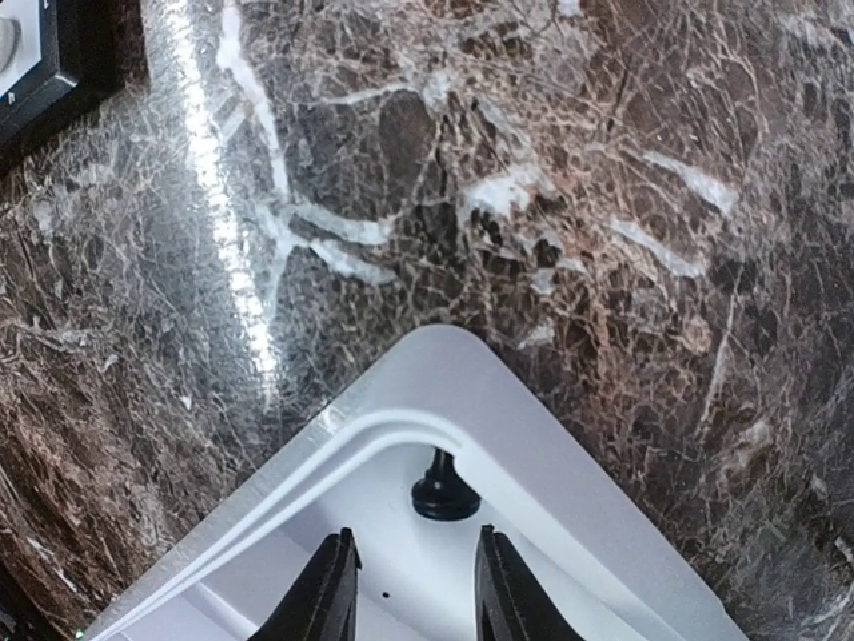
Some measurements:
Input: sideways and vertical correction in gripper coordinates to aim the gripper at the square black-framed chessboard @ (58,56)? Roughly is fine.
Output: To line the gripper up with the square black-framed chessboard @ (58,56) in its own frame, it should move 0.09 m left and 0.11 m up.
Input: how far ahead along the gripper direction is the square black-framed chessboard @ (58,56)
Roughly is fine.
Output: The remaining forward travel before the fingers are even with the square black-framed chessboard @ (58,56) is 0.03 m.
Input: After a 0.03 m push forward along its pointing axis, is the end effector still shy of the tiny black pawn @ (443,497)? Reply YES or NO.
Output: NO
